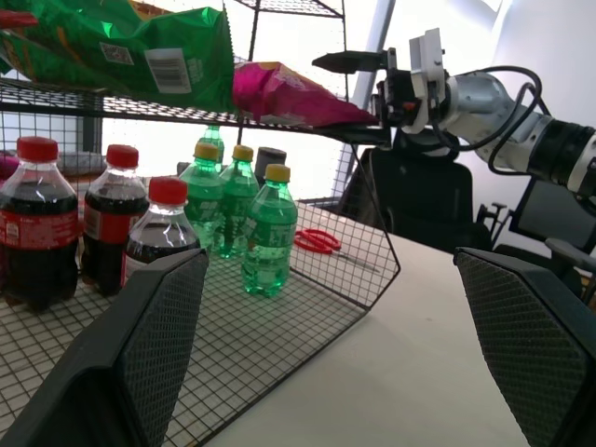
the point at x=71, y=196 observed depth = 32.0 centimetres.
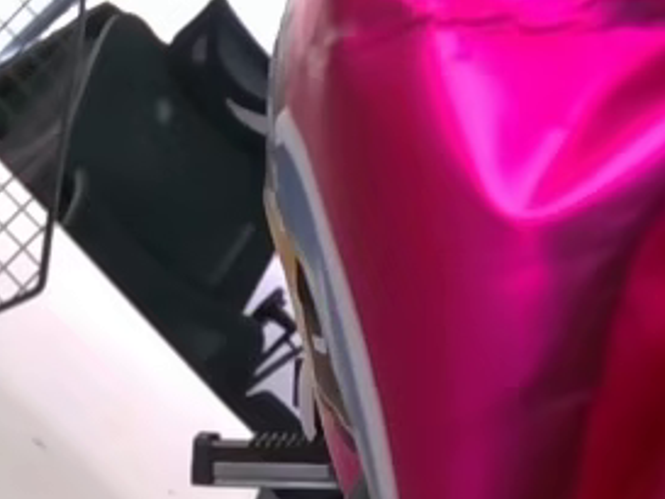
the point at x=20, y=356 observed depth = 54.3 centimetres.
